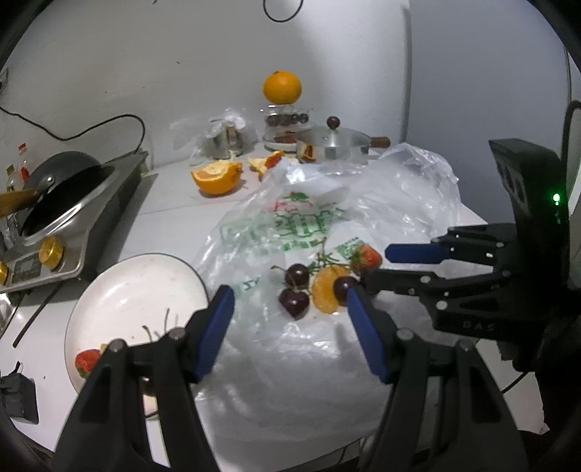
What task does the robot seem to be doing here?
Picking up or sorting small fruit-like items
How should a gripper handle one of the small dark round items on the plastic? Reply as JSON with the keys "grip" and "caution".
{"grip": "close gently around the sides", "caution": "avoid squeezing hard or catching the loose plastic"}
What distance is there between the point at (281,275) and the point at (139,321) in cm? No need to be exact. Write numbers in words.
Sixteen centimetres.
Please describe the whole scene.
A black robotic arm reaches in from the right over a white table covered partly by crumpled clear plastic. Small dark round items and some orange and red pieces sit on the plastic, with a round white dish at the left. Farther back there are orange pieces, a metal pot with a lid and a round orange object on a stand.
Depth estimate for the point at (281,275), please. Measure in cm. No need to be exact. Write numbers in words.
Twenty-two centimetres.
What distance separates the tabletop near (174,217) from the camera in cm? No need to be exact. Write numbers in words.
Thirty-four centimetres.
Range to the point at (139,321) in cm? No need to be exact. Write numbers in words.
Eighteen centimetres.
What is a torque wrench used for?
Tightening bolts to a set torque
